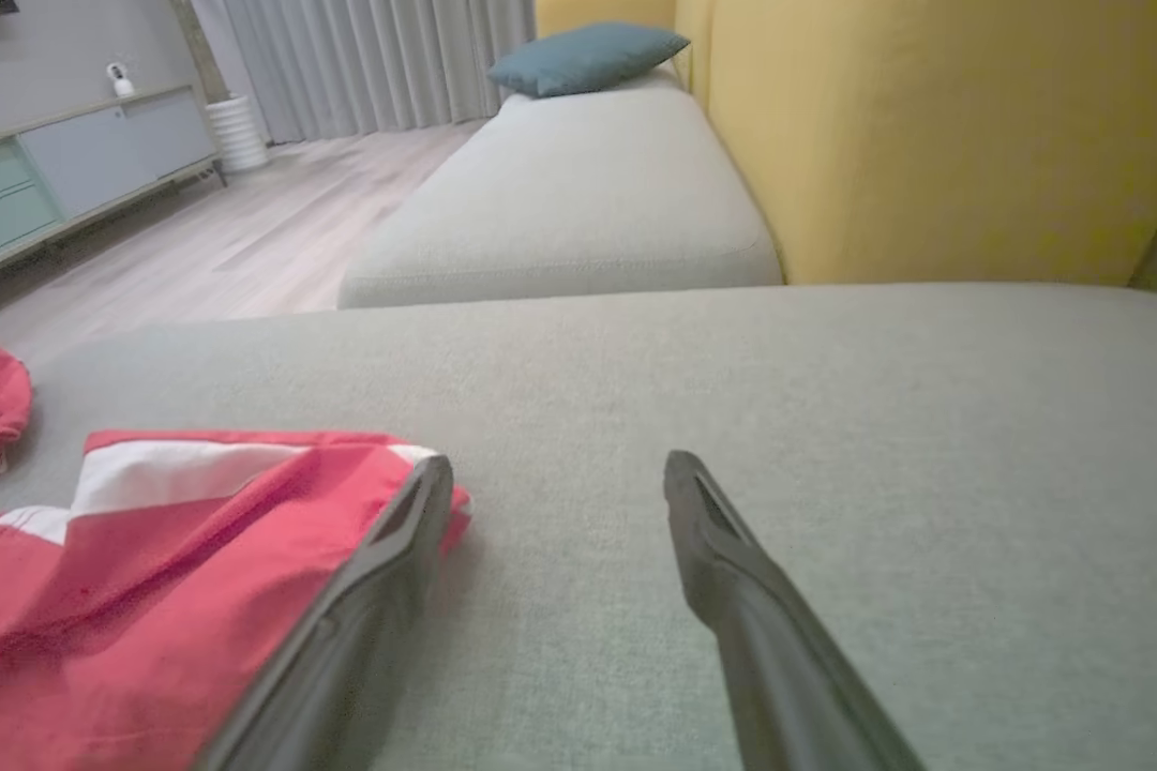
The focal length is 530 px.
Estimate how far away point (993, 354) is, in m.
0.316
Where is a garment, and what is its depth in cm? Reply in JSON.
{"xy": [72, 640], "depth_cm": 20.5}
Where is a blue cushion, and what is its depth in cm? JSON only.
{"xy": [590, 57], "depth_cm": 144.3}
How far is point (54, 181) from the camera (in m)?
1.904
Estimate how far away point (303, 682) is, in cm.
6.2
